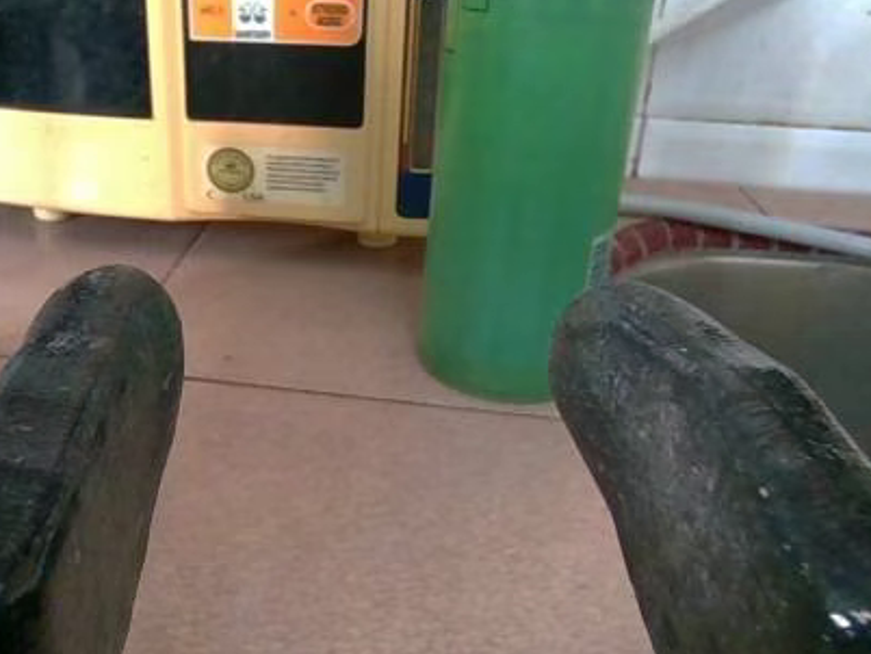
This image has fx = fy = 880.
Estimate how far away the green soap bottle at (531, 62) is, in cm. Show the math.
True size ≈ 5.6 cm
Edge pixels: (444, 55), (642, 73)
Size in pixels = sqrt((642 - 444)^2 + (73 - 55)^2) = 199 px
Depth = focal length * true size / size in pixels = 880 * 5.6 / 199 = 24.8 cm
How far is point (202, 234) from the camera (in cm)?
40.3
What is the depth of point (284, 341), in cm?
31.5
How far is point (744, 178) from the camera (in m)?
0.50
